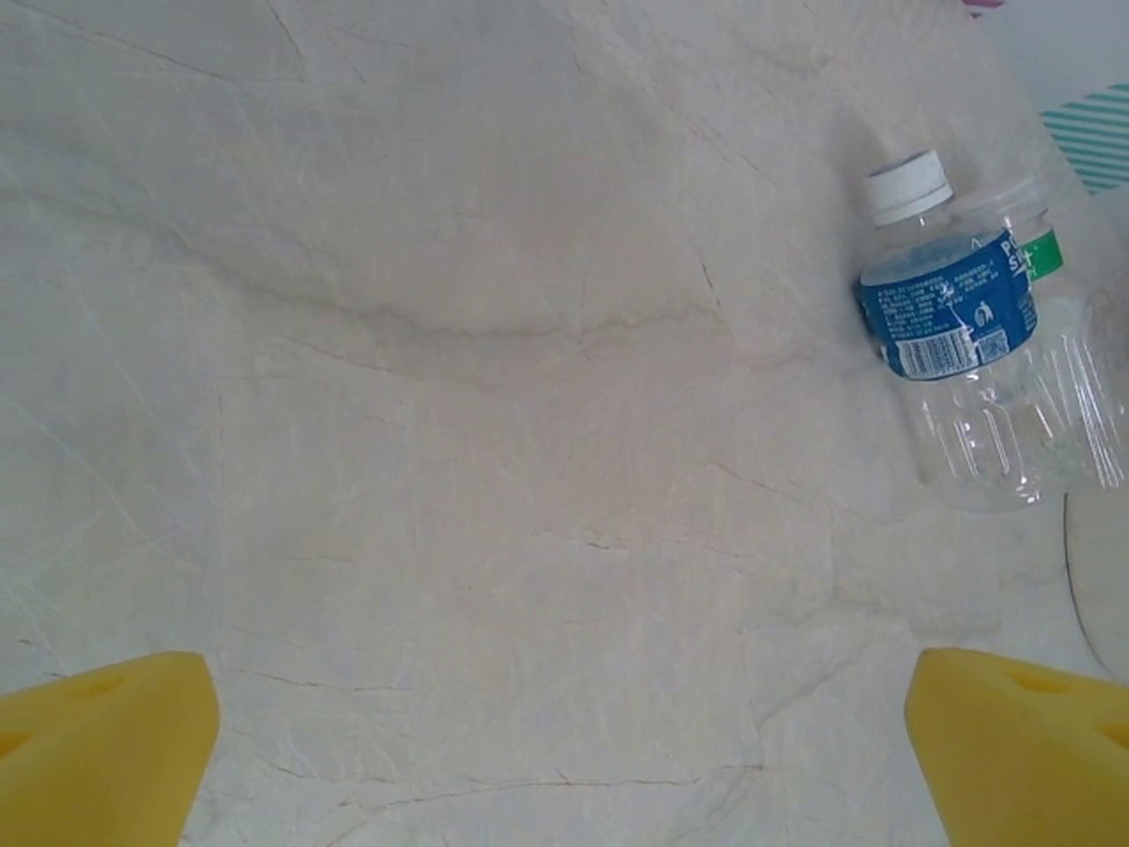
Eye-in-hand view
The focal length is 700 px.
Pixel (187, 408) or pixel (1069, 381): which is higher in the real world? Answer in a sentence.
It's pixel (1069, 381).
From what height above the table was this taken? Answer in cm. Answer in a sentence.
It's 19.8 cm up.
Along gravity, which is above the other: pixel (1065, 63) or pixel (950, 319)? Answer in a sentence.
Pixel (950, 319) is higher.
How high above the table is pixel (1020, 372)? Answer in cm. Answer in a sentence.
It's 3.1 cm up.
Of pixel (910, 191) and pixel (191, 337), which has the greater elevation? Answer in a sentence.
Pixel (910, 191) is higher.
